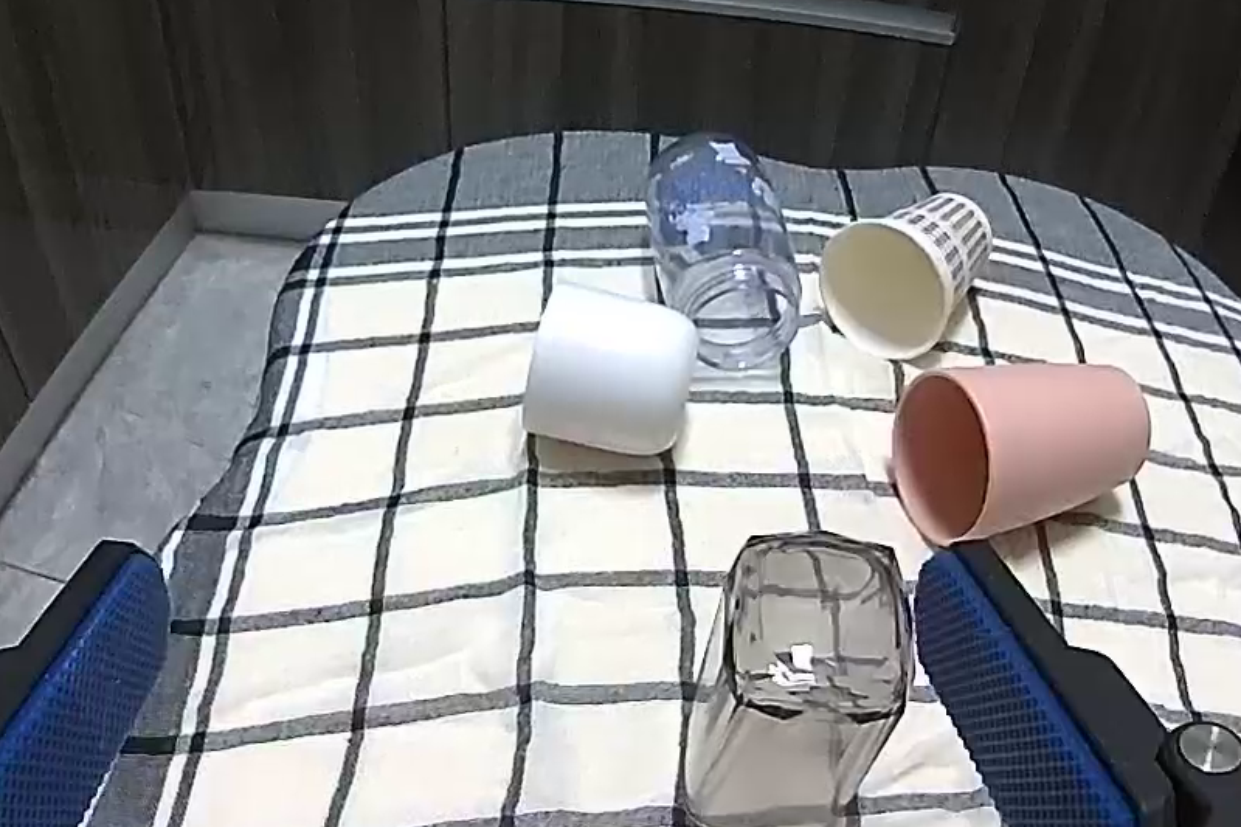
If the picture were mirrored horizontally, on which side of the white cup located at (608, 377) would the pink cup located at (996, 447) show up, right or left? left
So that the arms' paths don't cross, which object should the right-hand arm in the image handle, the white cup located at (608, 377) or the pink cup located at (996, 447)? the pink cup
